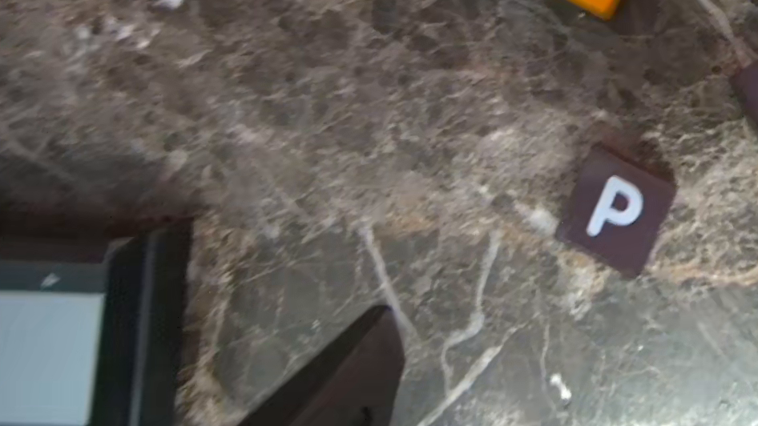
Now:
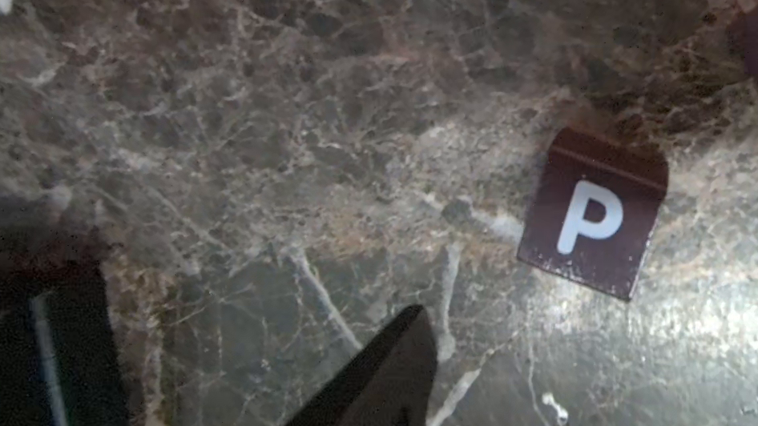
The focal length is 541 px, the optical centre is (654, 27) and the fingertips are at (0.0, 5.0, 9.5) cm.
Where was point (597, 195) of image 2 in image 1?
[623, 189]
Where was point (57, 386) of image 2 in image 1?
[145, 321]
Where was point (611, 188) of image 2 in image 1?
[635, 184]
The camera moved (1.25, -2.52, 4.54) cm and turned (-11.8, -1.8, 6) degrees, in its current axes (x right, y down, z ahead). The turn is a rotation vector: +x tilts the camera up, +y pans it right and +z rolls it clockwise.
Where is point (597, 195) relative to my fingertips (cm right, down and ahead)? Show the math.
Same point in image 1: (623, 189)
Lens distortion: small
With the camera's turn undone = (623, 189) rotated by (11.8, 1.8, -6) degrees = (652, 75)
Parallax in y = 75 − 195 = -120 px
Pixels from centre = 75 − 27 = 48 px
Depth = (focal length × move down − pixels from centre × move ahead) ÷ parallax = (541 × (-2.52) − 48 × 4.54) ÷ (-120) = (-1363.32 − 217.92) ÷ (-120) = -1581.24 ÷ (-120) = 13.2 cm
Right of the camera ≈ -1.4 cm
Down from the camera ≈ 3.9 cm
From the fingertips = (right, down, depth) − fingertips = (-1.4, 3.9, 13.2) − (0.0, 5.0, 9.5) = (-1.4, -1.1, 3.7) cm
If I closed now, would that point be between the fingertips? no
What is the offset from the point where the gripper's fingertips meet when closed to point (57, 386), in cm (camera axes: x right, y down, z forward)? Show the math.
Same point in image 1: (145, 321)
Lens distortion: small
With the camera's turn undone = (145, 321) rotated by (11.8, 1.8, -6) degrees = (243, 227)
Parallax in x = 243 − 57 = 186 px
Pixels from centre = 243 − 654 = -411 px
Depth = (focal length × move right − pixels from centre × move ahead) ÷ parallax = (541 × 1.25 − (-411) × 4.54) ÷ 186 = (676.25 − (-1865.94)) ÷ 186 = 2542.19 ÷ 186 = 13.7 cm
Right of the camera ≈ -15.2 cm
Down from the camera ≈ 8.6 cm
From the fingertips = (right, down, depth) − fingertips = (-15.2, 8.6, 13.7) − (0.0, 5.0, 9.5) = (-15.2, 3.6, 4.2) cm
If I closed now, would that point be between the fingertips? no
